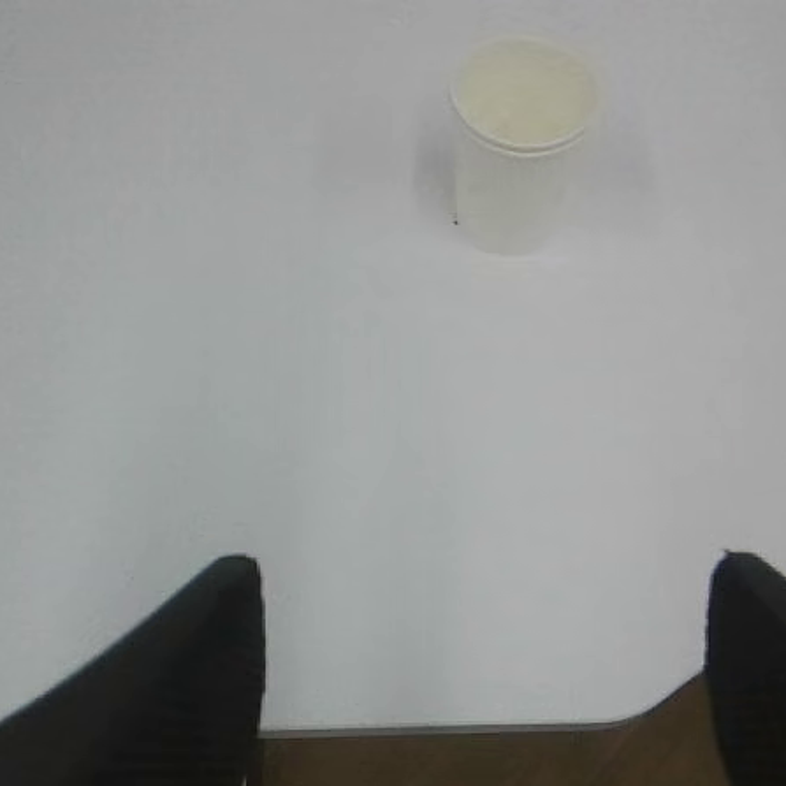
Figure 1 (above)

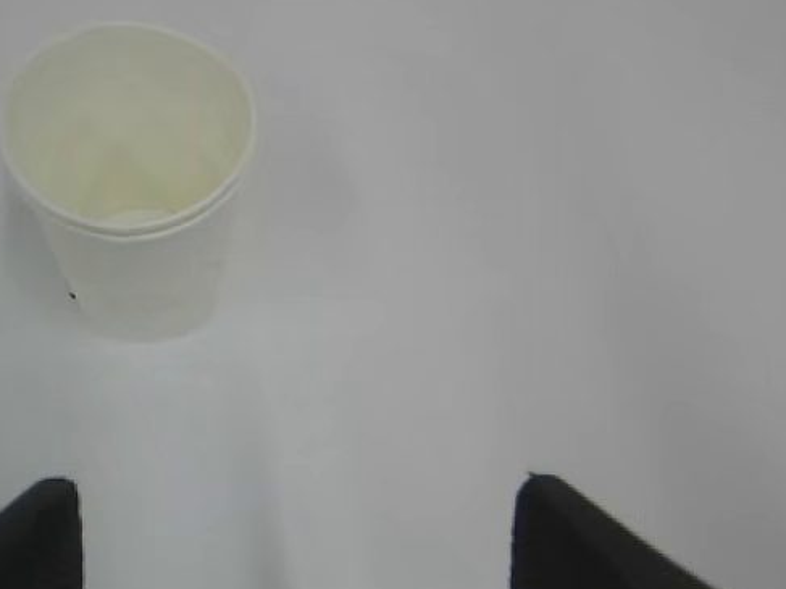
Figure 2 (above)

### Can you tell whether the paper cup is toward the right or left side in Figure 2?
left

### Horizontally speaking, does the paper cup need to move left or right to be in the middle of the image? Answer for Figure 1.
left

